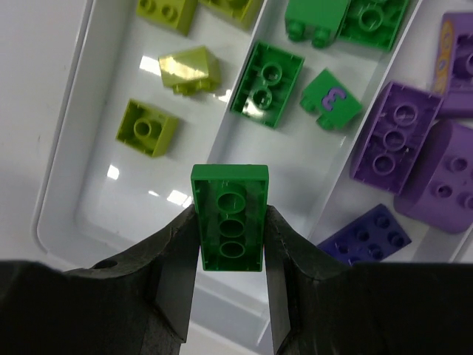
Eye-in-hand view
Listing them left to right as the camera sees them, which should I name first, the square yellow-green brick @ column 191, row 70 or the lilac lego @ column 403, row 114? the square yellow-green brick
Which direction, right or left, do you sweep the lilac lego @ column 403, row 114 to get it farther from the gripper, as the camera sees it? right
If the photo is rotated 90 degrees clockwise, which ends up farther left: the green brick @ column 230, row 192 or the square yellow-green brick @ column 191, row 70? the green brick
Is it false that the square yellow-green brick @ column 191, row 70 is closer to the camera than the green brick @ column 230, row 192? yes
